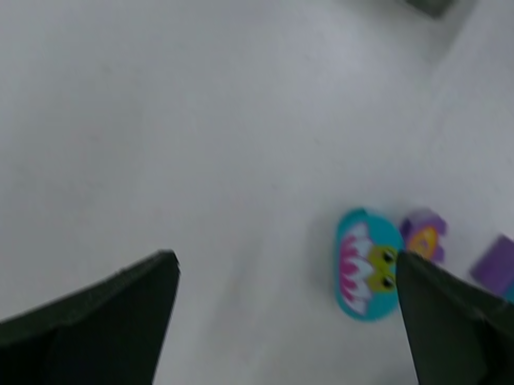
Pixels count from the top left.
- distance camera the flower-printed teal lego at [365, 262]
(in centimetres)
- 23.4 cm
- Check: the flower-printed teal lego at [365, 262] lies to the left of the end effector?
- No
